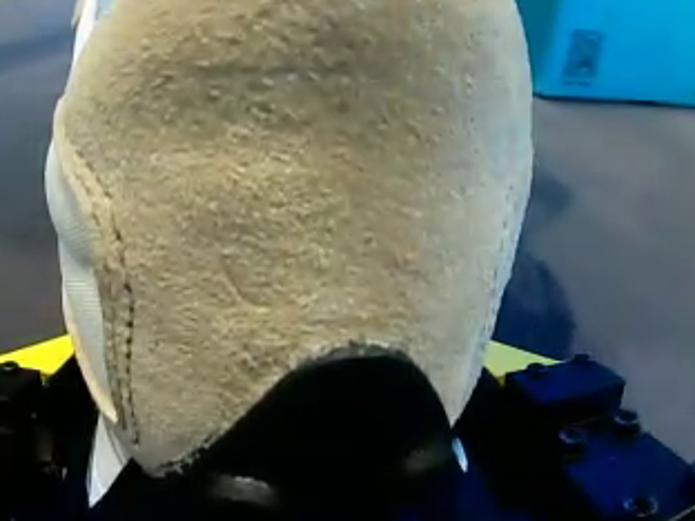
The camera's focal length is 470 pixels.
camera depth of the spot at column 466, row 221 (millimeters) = 68
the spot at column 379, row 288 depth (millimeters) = 64
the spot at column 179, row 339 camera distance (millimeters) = 61
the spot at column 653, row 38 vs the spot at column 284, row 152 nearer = spot at column 284, row 152
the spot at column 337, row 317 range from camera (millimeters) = 62
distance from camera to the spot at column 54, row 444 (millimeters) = 74
